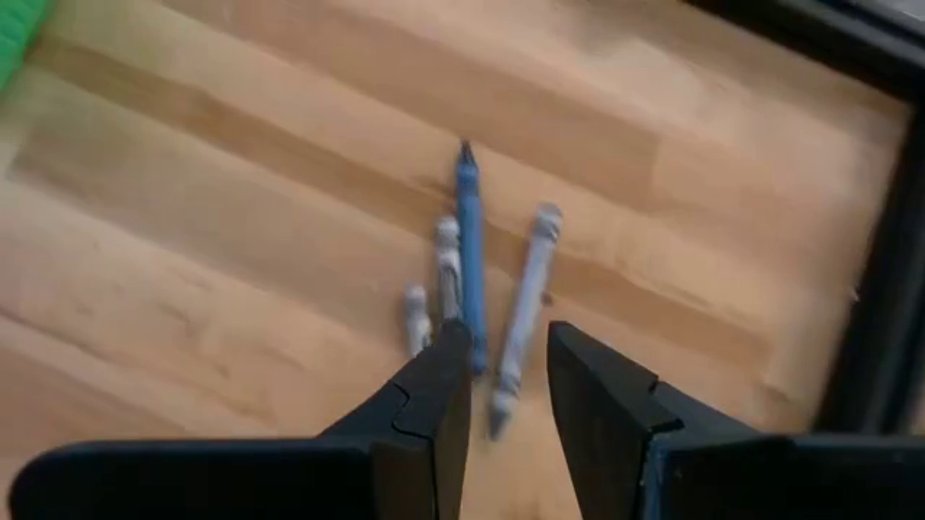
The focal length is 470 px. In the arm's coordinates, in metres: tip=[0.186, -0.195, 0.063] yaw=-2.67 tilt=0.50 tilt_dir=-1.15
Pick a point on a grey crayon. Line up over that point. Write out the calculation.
Grey crayon: at (523, 295)
Spot straight below the gripper: (492, 333)
Gap right in the image ≈ 0.013 m
Gap up in the image ≈ 0.015 m
Image right, in the arm's axes = (cos(yaw), sin(yaw)) = (cos(-2.67), sin(-2.67)) = (-0.891, -0.454)
Image up, in the arm's axes = (-sin(yaw), cos(yaw)) = (0.454, -0.891)
Move = gap right × image right + gap up × image up = 0.013 × (-0.891, -0.454) + 0.015 × (0.454, -0.891) = (-0.005, -0.019) m
New position = tip + move = (0.186, -0.195) + (-0.005, -0.019) = (0.181, -0.214) m
Distance to move = √((-0.005)² + (-0.019)²) = 0.01965 m
Lined up already (within 0.02 m)? 0.01965 < 0.02, so yes
